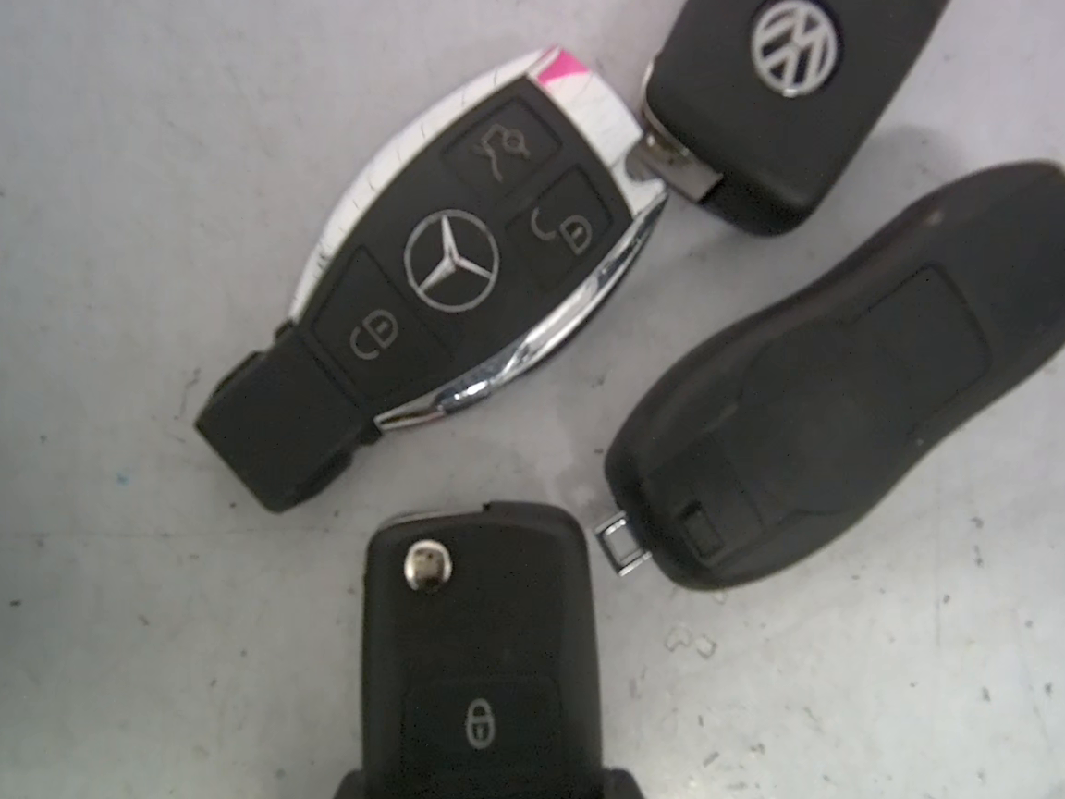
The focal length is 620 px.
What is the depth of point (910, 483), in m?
0.104
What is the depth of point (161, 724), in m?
0.093
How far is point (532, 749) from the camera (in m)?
0.080
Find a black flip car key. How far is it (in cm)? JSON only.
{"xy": [793, 417], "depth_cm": 8.2}
